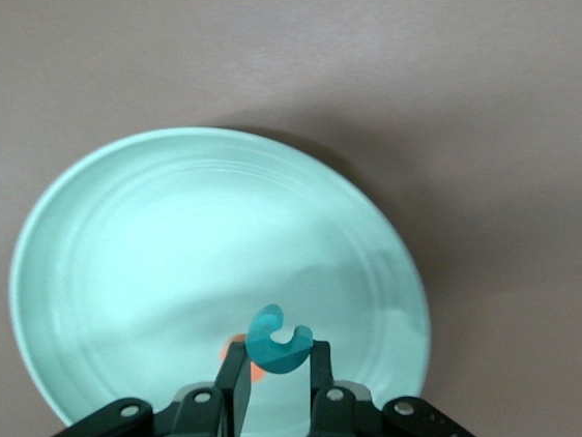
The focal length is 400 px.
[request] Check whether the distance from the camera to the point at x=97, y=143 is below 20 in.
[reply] Yes
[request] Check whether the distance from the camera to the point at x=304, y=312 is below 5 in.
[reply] No
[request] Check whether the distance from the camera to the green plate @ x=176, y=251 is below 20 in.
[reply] Yes
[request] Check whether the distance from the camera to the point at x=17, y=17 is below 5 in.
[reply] No
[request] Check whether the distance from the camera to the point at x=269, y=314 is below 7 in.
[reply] Yes
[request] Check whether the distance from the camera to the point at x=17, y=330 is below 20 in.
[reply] Yes
